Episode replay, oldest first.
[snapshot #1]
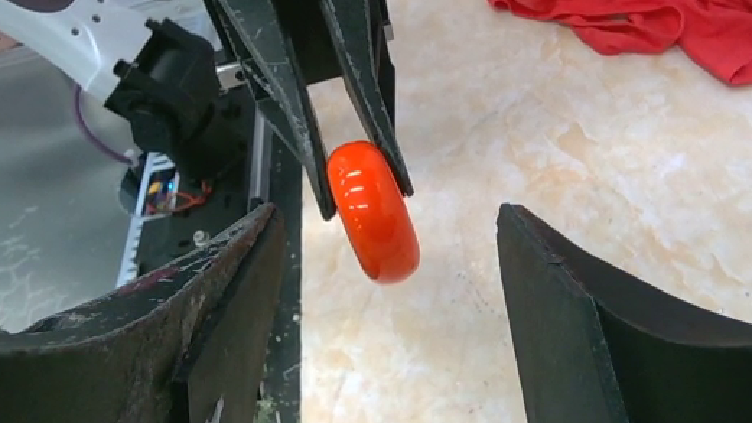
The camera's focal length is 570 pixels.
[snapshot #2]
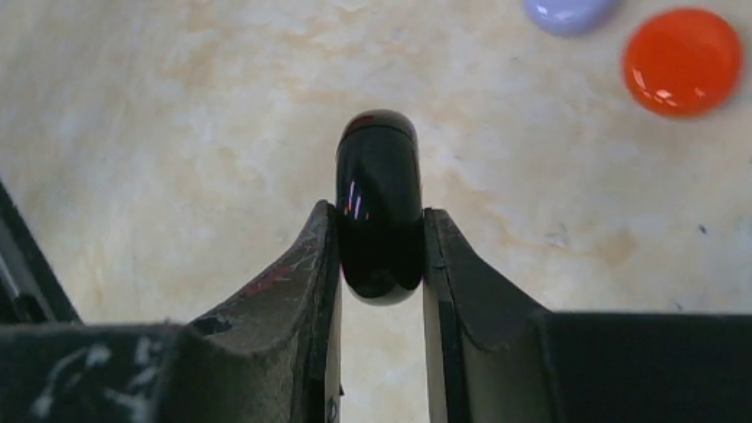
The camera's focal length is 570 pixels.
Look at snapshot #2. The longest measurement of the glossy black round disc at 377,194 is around 4.4 cm.
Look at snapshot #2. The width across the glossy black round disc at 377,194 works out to 1.9 cm.
